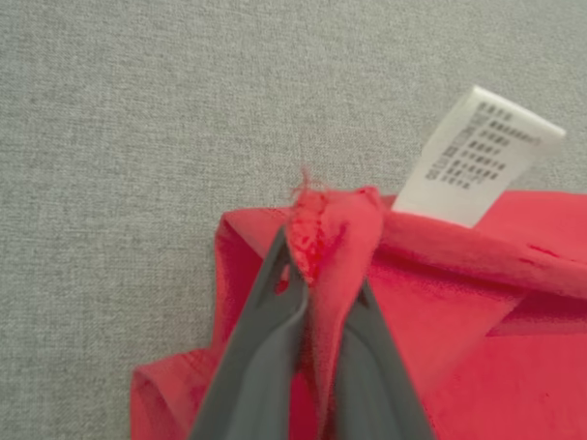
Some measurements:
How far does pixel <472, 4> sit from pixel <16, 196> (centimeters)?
28.2 centimeters
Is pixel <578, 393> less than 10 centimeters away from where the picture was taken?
No
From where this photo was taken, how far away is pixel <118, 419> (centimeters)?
13.9 centimeters
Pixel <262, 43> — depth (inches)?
8.4 inches
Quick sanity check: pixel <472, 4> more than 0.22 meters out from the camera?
Yes
